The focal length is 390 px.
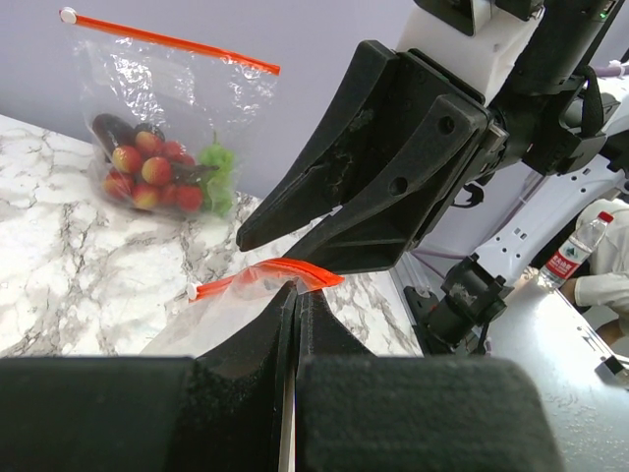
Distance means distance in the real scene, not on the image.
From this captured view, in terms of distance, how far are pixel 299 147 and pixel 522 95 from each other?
1.693ft

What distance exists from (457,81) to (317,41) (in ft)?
1.666

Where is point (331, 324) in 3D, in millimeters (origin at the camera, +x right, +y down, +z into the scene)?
(3, 21, 99)

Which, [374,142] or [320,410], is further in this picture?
[374,142]

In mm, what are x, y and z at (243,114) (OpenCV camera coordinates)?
(-106, -179, 544)

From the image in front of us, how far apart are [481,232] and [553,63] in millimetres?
738

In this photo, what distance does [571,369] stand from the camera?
0.731 m

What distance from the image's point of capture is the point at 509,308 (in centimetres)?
81.6

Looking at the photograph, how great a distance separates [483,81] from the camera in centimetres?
17.3

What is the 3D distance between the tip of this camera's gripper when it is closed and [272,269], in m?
0.029

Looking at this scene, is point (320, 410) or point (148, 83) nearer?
point (320, 410)

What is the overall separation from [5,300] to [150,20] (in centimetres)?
44.3

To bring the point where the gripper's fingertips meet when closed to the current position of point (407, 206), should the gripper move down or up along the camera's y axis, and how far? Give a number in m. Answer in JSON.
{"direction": "up", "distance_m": 0.037}

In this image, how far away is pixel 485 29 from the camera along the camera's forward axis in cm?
16.5

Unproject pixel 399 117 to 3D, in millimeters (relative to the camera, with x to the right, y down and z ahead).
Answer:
(41, -63, 196)

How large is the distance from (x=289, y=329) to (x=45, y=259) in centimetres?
43.1

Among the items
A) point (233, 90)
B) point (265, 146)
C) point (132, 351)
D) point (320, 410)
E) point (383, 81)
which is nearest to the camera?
point (320, 410)

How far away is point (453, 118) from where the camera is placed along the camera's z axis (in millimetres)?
161

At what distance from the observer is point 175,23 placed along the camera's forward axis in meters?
0.578

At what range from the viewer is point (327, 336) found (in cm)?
8.9

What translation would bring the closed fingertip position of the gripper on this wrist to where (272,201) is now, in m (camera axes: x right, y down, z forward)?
(-0.016, -0.039, 0.050)

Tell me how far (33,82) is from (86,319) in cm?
44.5

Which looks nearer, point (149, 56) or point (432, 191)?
point (432, 191)

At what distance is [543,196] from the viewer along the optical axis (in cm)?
50.1

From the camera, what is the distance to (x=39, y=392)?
0.031 meters

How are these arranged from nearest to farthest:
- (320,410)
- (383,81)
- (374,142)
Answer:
(320,410), (383,81), (374,142)

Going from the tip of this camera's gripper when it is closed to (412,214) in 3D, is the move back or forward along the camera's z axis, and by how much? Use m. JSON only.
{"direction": "forward", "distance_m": 0.054}
